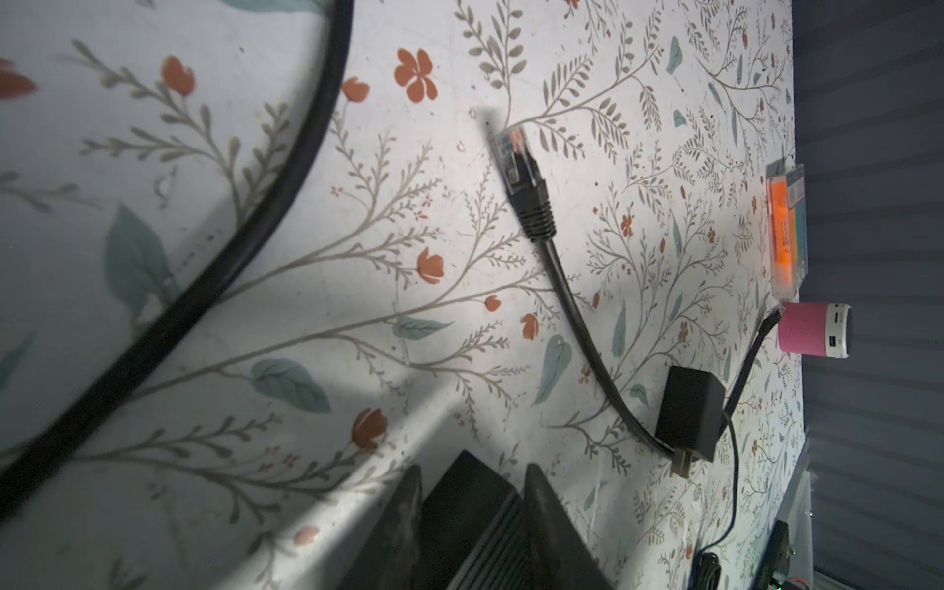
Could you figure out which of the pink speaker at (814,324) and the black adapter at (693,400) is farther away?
pink speaker

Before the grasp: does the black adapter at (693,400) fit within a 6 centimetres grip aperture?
yes

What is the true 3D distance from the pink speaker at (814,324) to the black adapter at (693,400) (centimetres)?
32.3

